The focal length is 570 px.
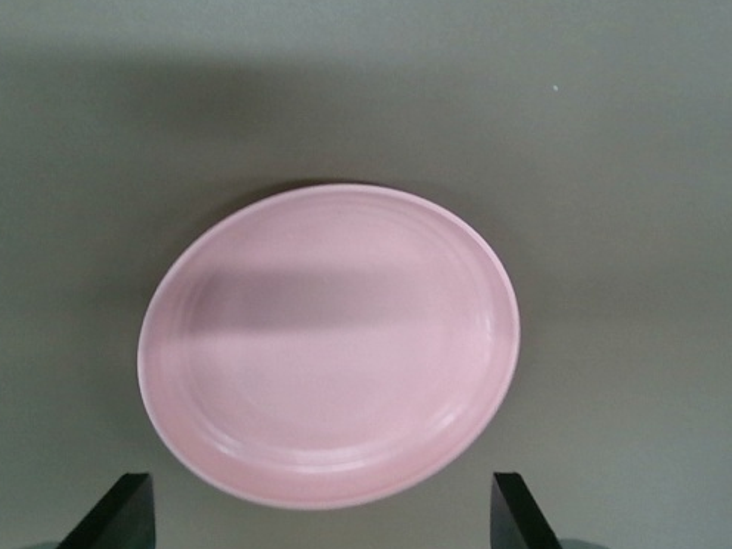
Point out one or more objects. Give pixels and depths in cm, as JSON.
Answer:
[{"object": "pink plate", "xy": [329, 343], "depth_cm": 32.0}]

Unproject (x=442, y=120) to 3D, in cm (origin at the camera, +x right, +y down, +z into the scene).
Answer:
(3.7, -7.6, 28.0)

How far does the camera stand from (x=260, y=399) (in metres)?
0.33

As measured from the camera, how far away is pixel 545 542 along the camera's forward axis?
11.6cm

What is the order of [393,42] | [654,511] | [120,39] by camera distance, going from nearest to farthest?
1. [120,39]
2. [393,42]
3. [654,511]

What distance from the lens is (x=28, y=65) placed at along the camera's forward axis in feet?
0.77

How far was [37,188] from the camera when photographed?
0.842 feet

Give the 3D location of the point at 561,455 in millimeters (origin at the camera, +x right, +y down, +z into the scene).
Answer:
(135, 125, 395)

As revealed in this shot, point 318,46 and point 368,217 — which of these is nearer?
point 318,46

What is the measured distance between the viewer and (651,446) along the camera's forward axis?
408mm

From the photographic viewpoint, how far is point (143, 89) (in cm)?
24.8

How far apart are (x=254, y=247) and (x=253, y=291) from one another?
26 mm

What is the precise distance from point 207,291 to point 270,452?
0.358 ft

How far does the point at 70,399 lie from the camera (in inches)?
12.02

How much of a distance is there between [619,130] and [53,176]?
280 mm

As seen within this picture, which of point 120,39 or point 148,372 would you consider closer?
point 120,39

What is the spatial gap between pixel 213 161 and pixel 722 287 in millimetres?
314

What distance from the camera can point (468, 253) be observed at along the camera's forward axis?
29.4 centimetres
